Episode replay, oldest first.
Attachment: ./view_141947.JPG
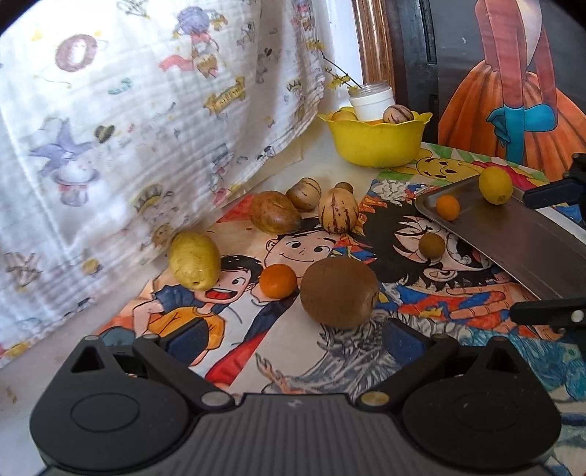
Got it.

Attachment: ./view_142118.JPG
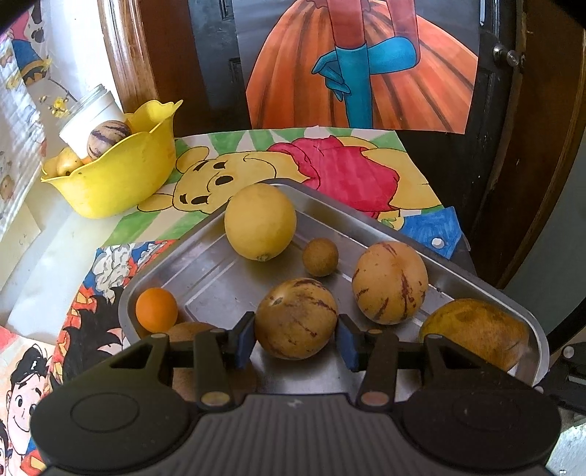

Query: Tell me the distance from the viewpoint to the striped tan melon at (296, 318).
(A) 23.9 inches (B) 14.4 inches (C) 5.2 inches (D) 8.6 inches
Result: C
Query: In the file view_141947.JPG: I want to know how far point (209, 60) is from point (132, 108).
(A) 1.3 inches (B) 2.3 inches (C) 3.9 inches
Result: C
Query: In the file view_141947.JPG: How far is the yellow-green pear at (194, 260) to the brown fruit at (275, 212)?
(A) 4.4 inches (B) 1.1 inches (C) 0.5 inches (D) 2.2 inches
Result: A
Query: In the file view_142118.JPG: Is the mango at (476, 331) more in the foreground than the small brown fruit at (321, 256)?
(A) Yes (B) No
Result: A
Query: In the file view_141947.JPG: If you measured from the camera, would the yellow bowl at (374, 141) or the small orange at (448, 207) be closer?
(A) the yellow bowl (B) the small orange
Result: B
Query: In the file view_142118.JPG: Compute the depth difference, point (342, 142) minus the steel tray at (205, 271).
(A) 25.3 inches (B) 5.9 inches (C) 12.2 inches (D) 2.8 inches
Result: B
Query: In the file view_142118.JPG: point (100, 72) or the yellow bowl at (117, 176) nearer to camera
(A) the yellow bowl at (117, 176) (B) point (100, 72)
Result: A
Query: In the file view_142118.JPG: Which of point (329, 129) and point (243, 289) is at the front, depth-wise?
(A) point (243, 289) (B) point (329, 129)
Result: A
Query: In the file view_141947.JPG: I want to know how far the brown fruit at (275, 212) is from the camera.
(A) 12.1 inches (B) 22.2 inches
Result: A
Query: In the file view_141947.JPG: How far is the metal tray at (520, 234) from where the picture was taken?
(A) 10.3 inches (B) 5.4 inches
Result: A
